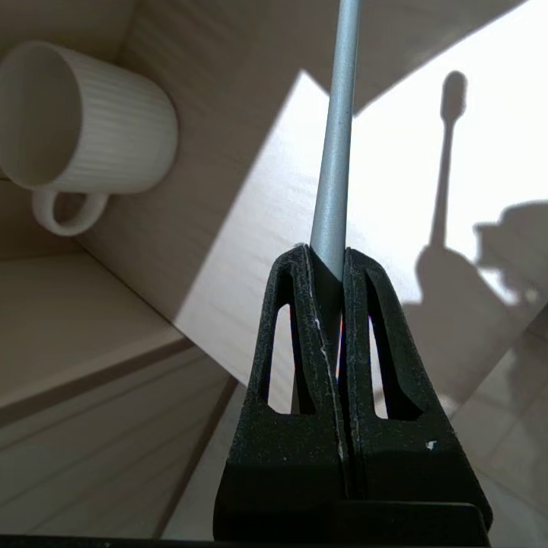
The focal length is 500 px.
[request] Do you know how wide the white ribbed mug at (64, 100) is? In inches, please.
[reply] 4.4 in.
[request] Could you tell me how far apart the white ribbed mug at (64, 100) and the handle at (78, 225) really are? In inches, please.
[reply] 3.5 in.
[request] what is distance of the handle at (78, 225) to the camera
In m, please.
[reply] 0.367 m.
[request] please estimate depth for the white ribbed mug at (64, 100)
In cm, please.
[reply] 33.2 cm.
